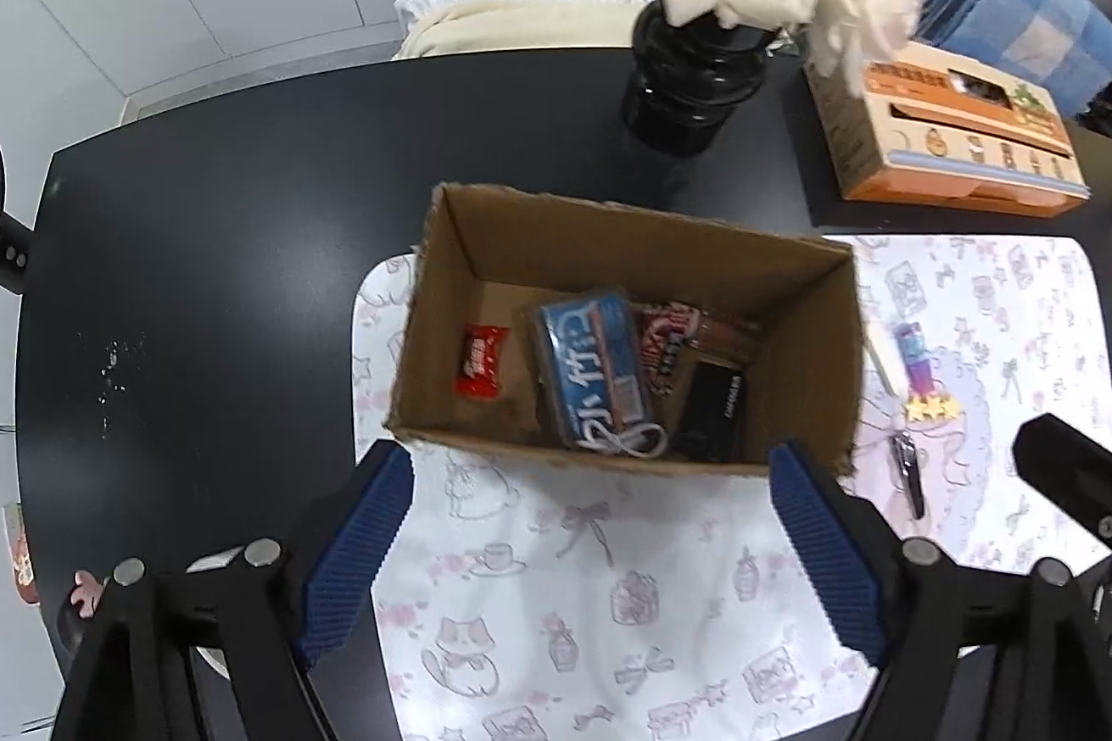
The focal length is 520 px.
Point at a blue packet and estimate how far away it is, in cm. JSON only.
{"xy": [586, 337], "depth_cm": 28.8}
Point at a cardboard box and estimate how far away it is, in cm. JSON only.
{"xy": [496, 253], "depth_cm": 28.3}
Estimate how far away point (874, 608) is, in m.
0.064
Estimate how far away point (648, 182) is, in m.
0.373
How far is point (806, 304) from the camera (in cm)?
26.6
